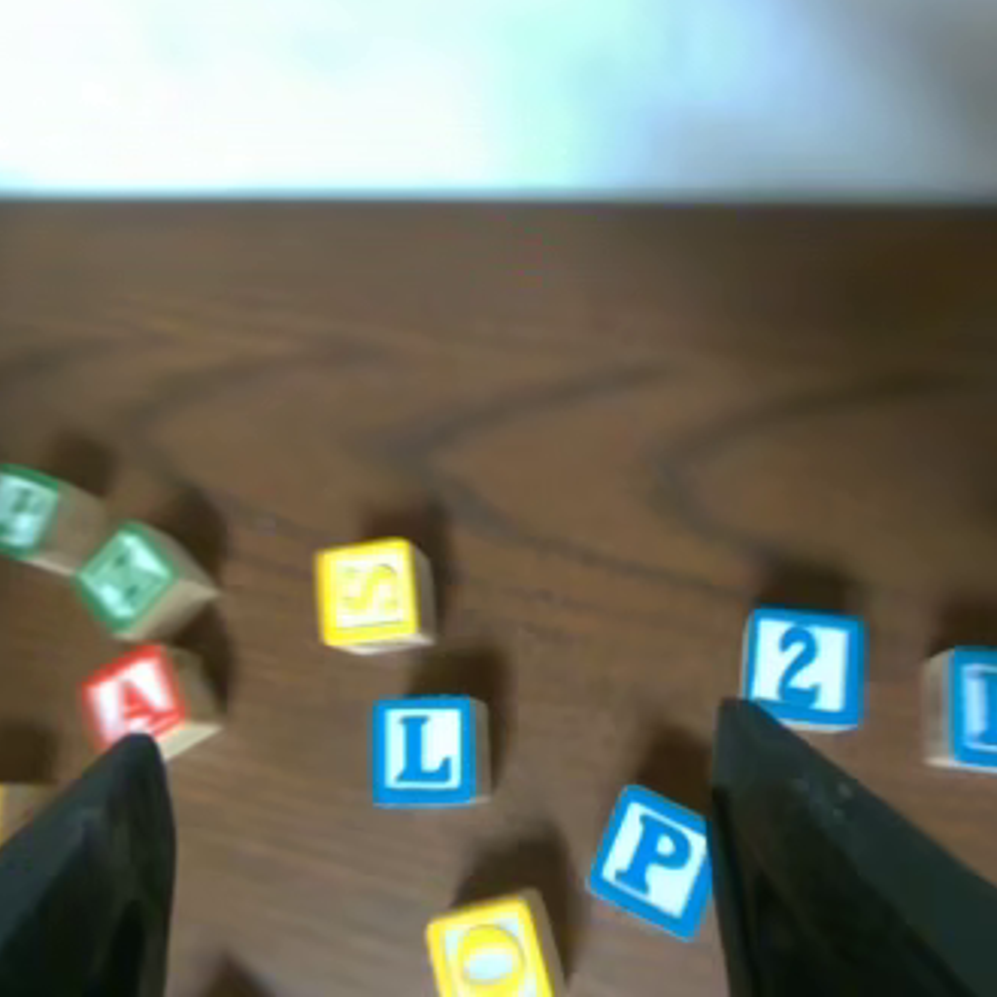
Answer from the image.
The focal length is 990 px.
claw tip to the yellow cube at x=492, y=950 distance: 20 cm
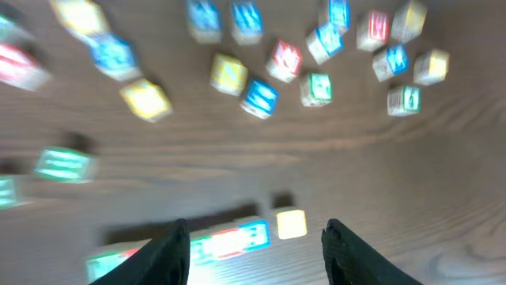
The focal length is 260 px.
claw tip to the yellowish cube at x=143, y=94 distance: 23 cm
